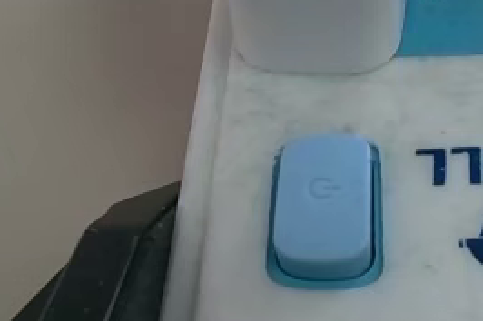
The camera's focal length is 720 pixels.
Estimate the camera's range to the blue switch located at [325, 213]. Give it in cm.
~8.2 cm.
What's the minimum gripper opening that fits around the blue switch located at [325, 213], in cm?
~1.1 cm.
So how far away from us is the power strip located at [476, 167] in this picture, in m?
~0.088 m.
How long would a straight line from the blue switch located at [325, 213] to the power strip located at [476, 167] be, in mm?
~20 mm.
